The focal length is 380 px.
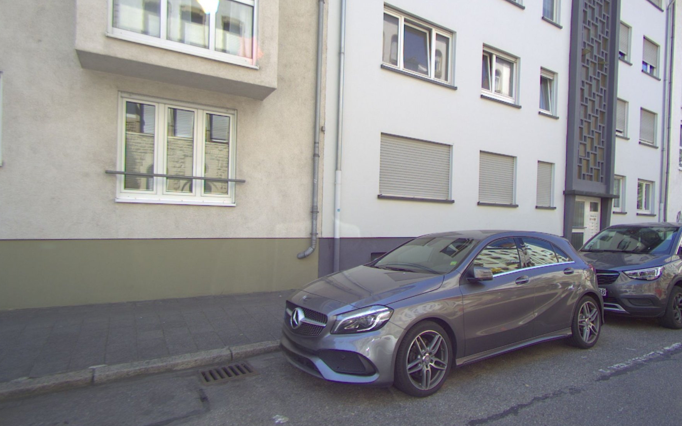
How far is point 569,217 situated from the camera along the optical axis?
489 inches

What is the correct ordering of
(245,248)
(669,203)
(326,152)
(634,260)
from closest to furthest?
(634,260), (245,248), (326,152), (669,203)

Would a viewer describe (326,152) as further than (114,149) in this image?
Yes

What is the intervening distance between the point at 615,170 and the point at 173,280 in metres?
15.8

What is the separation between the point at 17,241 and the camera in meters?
5.51

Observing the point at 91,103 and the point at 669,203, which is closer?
the point at 91,103

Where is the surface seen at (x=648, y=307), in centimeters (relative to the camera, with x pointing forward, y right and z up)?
(556, 460, -136)

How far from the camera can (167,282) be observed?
645 cm

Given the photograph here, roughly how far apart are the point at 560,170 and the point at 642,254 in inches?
286

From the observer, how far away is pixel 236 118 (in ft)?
22.8

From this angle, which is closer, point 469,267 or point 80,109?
point 469,267

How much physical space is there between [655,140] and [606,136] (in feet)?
16.2

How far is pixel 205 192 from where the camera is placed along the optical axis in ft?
22.3

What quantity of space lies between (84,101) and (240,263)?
11.2ft

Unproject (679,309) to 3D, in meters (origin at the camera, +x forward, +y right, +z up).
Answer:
(5.61, 5.12, -1.40)

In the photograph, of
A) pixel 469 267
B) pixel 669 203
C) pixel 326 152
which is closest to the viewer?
pixel 469 267

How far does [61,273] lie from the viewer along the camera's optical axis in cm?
577

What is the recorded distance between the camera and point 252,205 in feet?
23.3

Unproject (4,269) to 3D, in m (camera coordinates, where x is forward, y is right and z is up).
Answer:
(5.45, -4.75, -0.77)

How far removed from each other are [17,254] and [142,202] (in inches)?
68.1

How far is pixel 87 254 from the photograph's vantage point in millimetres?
5899

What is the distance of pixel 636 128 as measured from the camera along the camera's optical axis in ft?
50.9

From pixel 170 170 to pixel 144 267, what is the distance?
162cm
